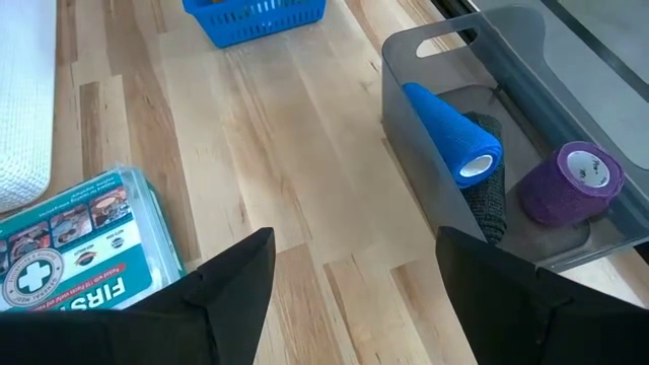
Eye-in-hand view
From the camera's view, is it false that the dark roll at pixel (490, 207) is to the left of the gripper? yes
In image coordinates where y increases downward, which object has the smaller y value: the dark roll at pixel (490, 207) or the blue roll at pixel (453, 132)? the blue roll
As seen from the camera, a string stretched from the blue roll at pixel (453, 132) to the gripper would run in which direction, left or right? left
